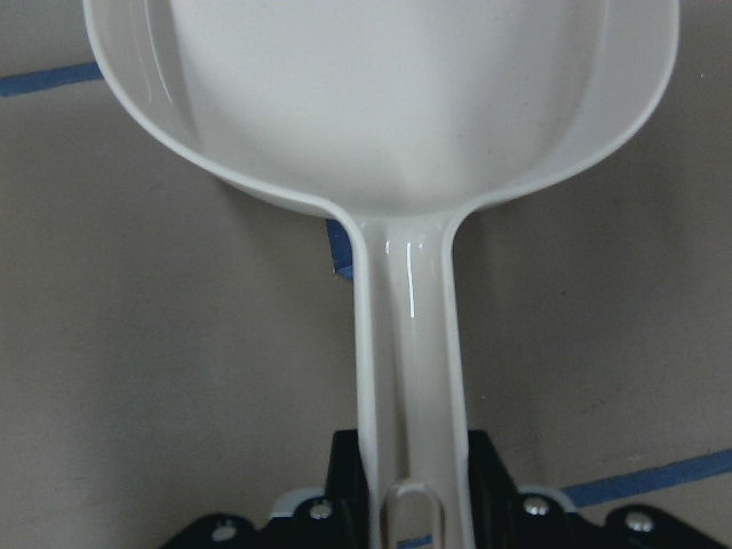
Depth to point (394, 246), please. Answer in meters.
0.164 m.
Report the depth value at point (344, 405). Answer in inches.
9.4 in.
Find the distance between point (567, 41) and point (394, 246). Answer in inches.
5.3 in.
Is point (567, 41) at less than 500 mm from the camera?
Yep.
